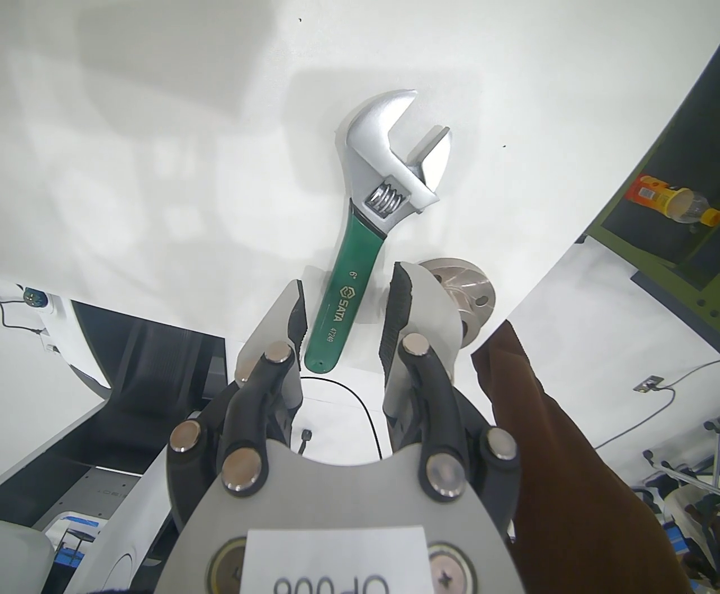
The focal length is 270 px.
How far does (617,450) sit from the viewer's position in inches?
62.55

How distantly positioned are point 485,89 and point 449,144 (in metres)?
0.021

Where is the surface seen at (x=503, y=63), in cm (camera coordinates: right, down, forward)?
(5.1, -7.5, 8.4)

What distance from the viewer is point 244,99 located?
0.311ft

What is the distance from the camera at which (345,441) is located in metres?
1.419

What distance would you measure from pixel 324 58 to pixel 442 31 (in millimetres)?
39

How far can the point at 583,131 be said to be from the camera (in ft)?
0.314

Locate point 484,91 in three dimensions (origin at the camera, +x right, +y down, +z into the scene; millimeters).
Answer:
(47, -68, 90)

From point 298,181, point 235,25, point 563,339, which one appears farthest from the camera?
point 563,339

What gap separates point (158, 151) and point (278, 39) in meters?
0.065

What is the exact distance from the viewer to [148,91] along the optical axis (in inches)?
3.65

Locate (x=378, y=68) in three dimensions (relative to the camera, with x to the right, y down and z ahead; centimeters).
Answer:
(0.9, -7.3, 8.8)

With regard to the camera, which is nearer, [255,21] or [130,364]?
[255,21]

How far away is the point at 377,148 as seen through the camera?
9.6 cm

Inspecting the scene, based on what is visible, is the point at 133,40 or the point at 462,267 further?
the point at 462,267

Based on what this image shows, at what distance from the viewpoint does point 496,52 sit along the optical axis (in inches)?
3.24

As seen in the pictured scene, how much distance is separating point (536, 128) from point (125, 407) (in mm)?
769

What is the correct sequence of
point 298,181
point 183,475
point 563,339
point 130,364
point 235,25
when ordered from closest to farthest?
point 183,475
point 235,25
point 298,181
point 130,364
point 563,339

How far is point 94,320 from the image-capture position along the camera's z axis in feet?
1.772

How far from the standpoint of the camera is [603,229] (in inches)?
23.09

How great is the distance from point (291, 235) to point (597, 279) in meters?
1.173

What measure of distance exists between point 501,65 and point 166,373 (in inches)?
28.37

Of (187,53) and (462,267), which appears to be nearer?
(187,53)
